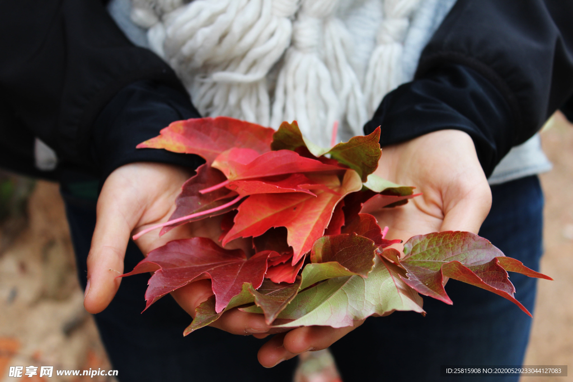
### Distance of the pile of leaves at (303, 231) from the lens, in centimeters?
27.8

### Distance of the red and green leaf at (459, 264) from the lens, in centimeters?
24.5

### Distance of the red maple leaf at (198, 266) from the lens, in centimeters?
27.8

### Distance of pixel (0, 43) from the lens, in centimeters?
35.3

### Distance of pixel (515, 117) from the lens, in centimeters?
34.6

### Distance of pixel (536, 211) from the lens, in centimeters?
38.9

